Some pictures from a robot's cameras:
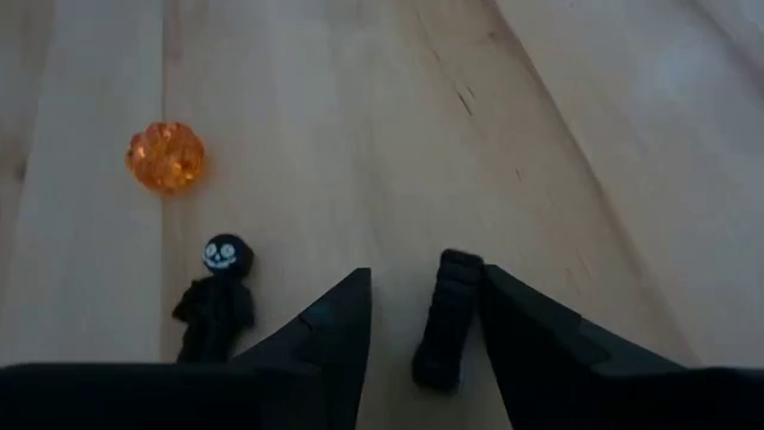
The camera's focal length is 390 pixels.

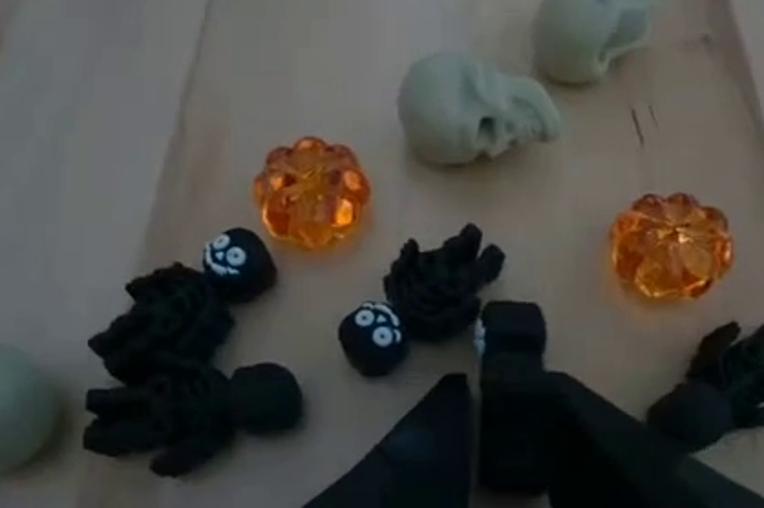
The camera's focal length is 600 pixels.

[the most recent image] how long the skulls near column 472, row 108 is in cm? 3.0
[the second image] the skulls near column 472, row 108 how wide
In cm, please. 2.2
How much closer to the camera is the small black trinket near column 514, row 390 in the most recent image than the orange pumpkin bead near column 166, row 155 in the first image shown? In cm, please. 2.1
